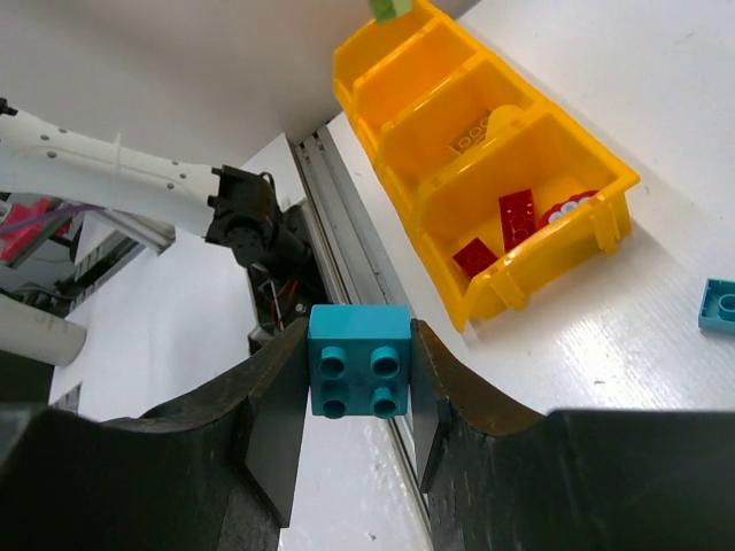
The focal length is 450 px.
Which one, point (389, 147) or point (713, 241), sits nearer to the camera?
point (713, 241)

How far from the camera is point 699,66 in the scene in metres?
0.421

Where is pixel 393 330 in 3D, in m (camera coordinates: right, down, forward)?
(0.005, 0.017, 0.134)

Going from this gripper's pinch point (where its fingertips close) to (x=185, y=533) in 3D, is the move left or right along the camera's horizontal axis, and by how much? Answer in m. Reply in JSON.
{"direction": "left", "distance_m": 0.020}

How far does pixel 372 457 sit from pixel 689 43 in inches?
19.81

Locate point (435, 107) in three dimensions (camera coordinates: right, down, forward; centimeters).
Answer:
(6.4, -18.0, 49.0)

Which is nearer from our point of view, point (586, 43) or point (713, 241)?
point (713, 241)

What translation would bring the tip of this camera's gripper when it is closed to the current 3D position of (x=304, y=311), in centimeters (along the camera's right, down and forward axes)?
(-8.0, 2.7, 38.3)

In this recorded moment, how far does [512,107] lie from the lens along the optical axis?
1.497ft

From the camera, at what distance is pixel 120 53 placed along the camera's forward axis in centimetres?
62.4

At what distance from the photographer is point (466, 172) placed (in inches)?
16.18

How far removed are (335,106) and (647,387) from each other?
25.00 inches

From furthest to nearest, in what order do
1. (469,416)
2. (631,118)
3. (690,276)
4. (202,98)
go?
(202,98) > (631,118) > (690,276) > (469,416)

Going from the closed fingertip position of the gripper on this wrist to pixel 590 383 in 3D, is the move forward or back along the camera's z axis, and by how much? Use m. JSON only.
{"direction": "forward", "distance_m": 0.195}

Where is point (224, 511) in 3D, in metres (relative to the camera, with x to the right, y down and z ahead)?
(-0.024, 0.037, 0.069)

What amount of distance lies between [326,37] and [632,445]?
0.764 metres

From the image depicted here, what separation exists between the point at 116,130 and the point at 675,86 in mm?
740

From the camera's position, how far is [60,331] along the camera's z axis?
2.583 ft

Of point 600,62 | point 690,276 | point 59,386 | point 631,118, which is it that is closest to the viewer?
point 690,276

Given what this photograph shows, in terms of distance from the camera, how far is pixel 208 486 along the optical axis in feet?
0.198

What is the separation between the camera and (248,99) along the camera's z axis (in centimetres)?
72.0

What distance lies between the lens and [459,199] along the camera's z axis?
1.417 feet

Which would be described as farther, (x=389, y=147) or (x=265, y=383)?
(x=389, y=147)

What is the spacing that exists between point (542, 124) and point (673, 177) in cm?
12.0

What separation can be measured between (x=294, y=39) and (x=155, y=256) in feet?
1.501

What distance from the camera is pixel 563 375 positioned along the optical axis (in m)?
0.358

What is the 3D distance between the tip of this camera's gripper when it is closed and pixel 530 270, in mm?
252
